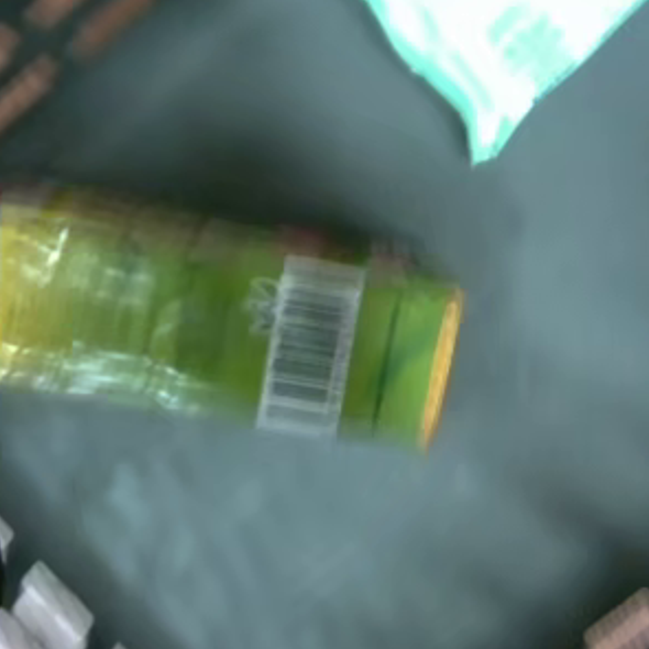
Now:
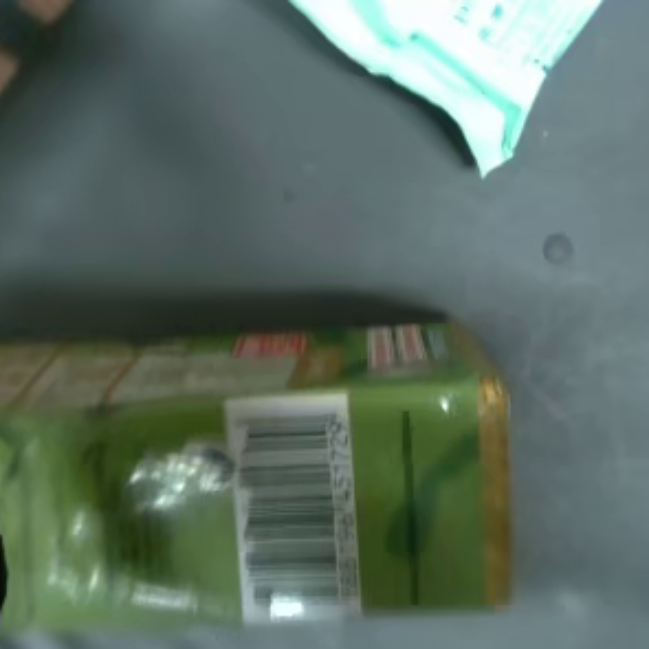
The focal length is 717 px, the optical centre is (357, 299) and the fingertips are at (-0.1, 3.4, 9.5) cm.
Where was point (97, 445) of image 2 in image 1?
[192, 264]
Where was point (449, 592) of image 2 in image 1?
[394, 434]
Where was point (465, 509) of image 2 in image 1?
[419, 379]
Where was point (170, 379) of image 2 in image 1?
[237, 236]
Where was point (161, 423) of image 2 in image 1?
[239, 260]
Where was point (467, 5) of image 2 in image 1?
[495, 41]
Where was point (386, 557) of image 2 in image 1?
[362, 398]
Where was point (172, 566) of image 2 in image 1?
[220, 364]
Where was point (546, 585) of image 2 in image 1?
[449, 450]
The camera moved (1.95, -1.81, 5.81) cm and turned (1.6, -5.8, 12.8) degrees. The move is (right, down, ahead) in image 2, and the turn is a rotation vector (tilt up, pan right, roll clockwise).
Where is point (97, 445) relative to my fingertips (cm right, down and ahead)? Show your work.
Same point in image 1: (192, 264)
Lens distortion: small
With the camera's turn undone = (192, 264) rotated by (-1.6, 5.8, -12.8) degrees = (265, 313)
Disparity in x = 265 − 97 = 168 px
Pixels from centre = 265 − 357 = -92 px
Depth = (focal length × move right − pixels from centre × move ahead) ÷ disparity = (717 × 1.95 − (-92) × 5.81) ÷ 168 = (1398.15 − (-534.52)) ÷ 168 = 1932.67 ÷ 168 = 11.5 cm
Right of the camera = (x − centre x) × depth ÷ focal length = (97 − 357) × 11.5 ÷ 717 = -4.2 cm
Down from the camera = (y − centre y) × depth ÷ focal length = (445 − 299) × 11.5 ÷ 717 = 2.3 cm
From the fingertips = (right, down, depth) − fingertips = (-4.2, 2.3, 11.5) − (-0.1, 3.4, 9.5) = (-4.1, -1.1, 2.0) cm
Between the fingers? no
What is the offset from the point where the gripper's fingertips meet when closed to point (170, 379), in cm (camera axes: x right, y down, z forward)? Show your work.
Same point in image 1: (237, 236)
Lens distortion: small
With the camera's turn undone = (237, 236) rotated by (-1.6, 5.8, -12.8) degrees = (302, 276)
Disparity in x = 302 − 170 = 132 px
Pixels from centre = 302 − 357 = -55 px
Depth = (focal length × move right − pixels from centre × move ahead) ÷ disparity = (717 × 1.95 − (-55) × 5.81) ÷ 132 = (1398.15 − (-319.55)) ÷ 132 = 1717.7 ÷ 132 = 13.0 cm
Right of the camera = (x − centre x) × depth ÷ focal length = (170 − 357) × 13.0 ÷ 717 = -3.4 cm
Down from the camera = (y − centre y) × depth ÷ focal length = (379 − 299) × 13.0 ÷ 717 = 1.5 cm
From the fingertips = (right, down, depth) − fingertips = (-3.4, 1.5, 13.0) − (-0.1, 3.4, 9.5) = (-3.3, -1.9, 3.5) cm
Between the fingers? no
